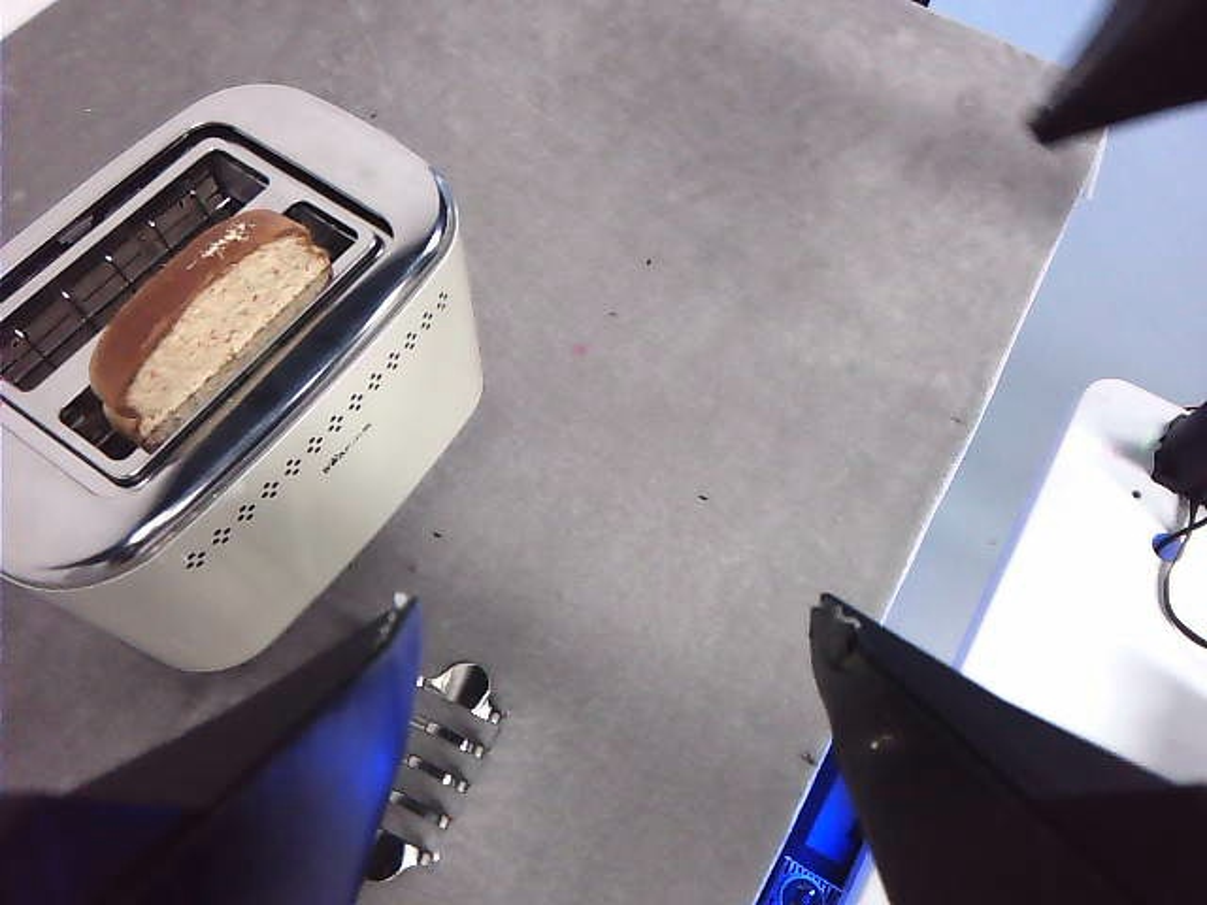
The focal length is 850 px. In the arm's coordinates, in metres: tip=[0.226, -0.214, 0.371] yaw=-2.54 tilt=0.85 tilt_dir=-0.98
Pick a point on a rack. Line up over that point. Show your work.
Rack: at (436, 764)
Spot straight below the gripper: (607, 834)
Gap right in the image ≈ -0.093 m
Gap up in the image ≈ 0.035 m
Image right, in the arm's axes = (cos(yaw), sin(yaw)) = (cos(-2.54), sin(-2.54)) = (-0.824, -0.566)
Image up, in the arm's axes = (-sin(yaw), cos(yaw)) = (0.566, -0.824)
Move = gap right × image right + gap up × image up = -0.093 × (-0.824, -0.566) + 0.035 × (0.566, -0.824) = (0.096, 0.024) m
Goal = tip + move = (0.226, -0.214) + (0.096, 0.024) = (0.322, -0.190) m
Distance to move = √(0.096² + 0.024²) = 0.099 m
Lined up to begin with (within 0.02 m)? 0.099 ≥ 0.02, so no
